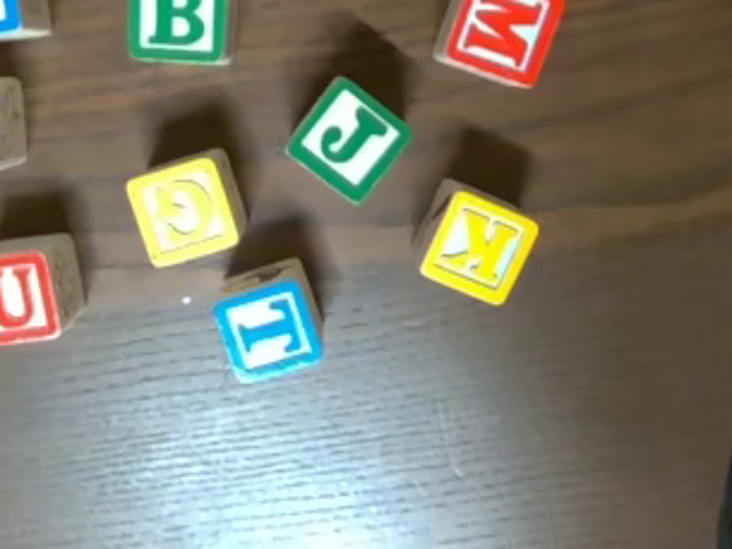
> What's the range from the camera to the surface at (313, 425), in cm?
30.3
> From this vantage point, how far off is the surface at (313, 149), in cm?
24.6
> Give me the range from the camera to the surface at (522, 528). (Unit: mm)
318
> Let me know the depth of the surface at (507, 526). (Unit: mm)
317
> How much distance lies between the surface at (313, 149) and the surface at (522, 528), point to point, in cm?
17.4
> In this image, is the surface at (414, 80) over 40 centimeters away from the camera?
No
